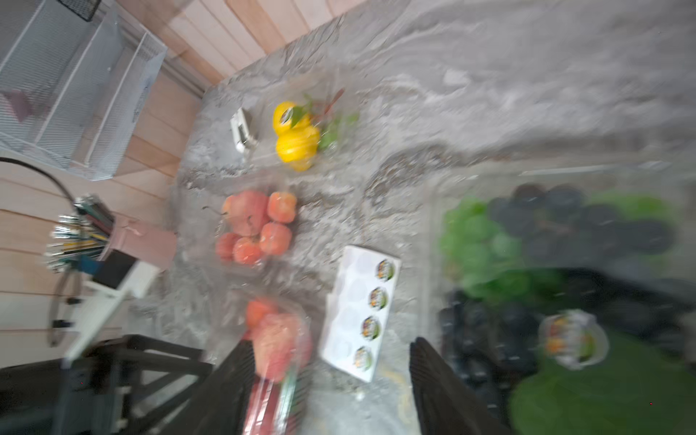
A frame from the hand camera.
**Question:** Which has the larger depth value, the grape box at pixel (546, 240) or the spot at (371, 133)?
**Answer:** Of the grape box at pixel (546, 240) and the spot at (371, 133), the one sitting further away is the spot at (371, 133).

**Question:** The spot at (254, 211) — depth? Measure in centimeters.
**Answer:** The spot at (254, 211) is at a depth of 35.2 cm.

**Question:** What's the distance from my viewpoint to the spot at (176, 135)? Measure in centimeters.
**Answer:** The spot at (176, 135) appears at a camera distance of 71.5 cm.

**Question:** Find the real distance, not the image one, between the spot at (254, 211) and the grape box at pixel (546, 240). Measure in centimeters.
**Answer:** The actual distance between the spot at (254, 211) and the grape box at pixel (546, 240) is close to 31.9 cm.

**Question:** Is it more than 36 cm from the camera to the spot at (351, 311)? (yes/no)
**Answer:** no

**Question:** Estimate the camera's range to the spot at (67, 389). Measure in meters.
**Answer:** The estimated depth of the spot at (67, 389) from the camera is 0.172 m.

